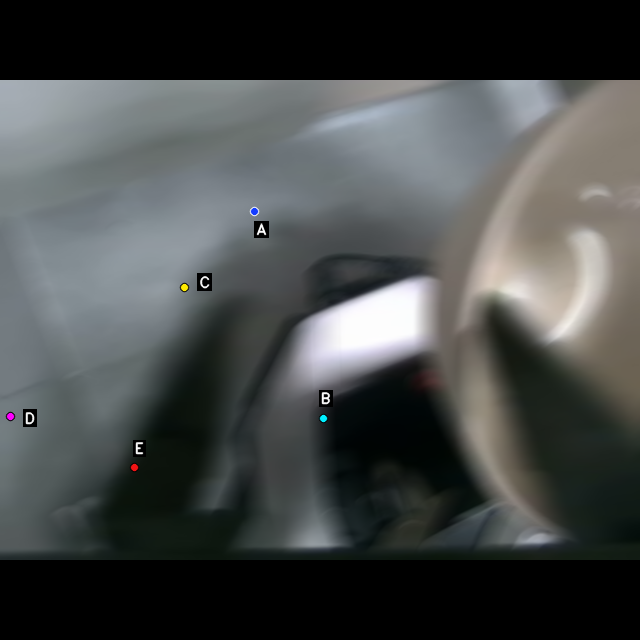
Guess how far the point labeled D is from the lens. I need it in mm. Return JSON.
{"estimate_mm": 514}
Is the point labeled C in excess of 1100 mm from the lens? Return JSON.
{"estimate": false}
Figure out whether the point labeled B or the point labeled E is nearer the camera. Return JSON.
{"estimate": "point labeled B"}
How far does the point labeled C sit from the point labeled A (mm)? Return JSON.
{"estimate_mm": 158}
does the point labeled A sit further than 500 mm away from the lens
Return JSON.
{"estimate": true}
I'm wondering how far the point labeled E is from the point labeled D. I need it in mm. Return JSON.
{"estimate_mm": 217}
